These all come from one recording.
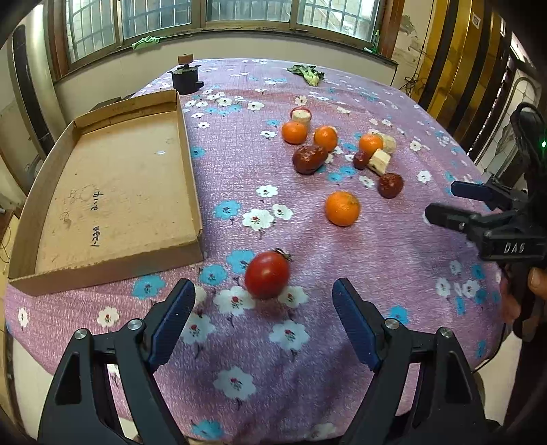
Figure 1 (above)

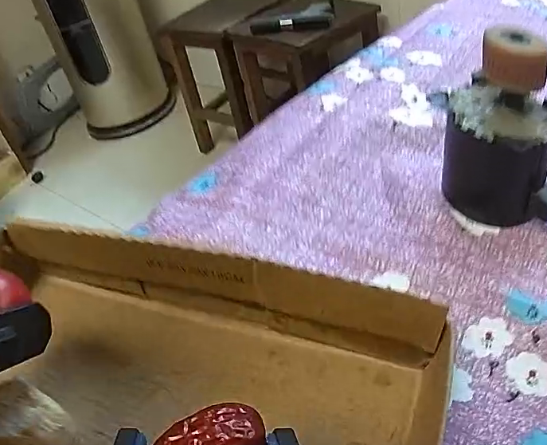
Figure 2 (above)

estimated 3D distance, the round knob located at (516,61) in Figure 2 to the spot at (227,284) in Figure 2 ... 166 mm.
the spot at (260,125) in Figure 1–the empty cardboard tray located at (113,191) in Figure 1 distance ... 219 mm.
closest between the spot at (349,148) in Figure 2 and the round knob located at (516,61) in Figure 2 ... The round knob located at (516,61) in Figure 2.
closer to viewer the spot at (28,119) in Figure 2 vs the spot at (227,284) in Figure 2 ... The spot at (227,284) in Figure 2.
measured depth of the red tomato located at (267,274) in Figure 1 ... 129 mm.
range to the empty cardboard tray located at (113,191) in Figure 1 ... 183 mm.
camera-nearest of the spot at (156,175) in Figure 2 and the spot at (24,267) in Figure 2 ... The spot at (24,267) in Figure 2.
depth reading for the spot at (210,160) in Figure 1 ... 232 mm.
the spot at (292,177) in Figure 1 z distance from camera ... 220 mm.
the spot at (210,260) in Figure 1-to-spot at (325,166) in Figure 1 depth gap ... 78 mm.
